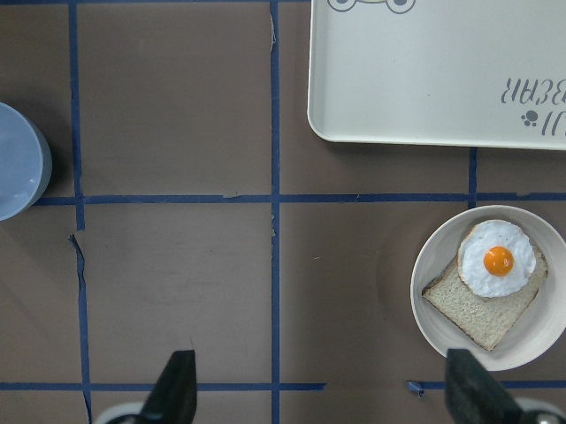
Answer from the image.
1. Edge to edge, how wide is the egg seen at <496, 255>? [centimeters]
Approximately 9.2 cm.
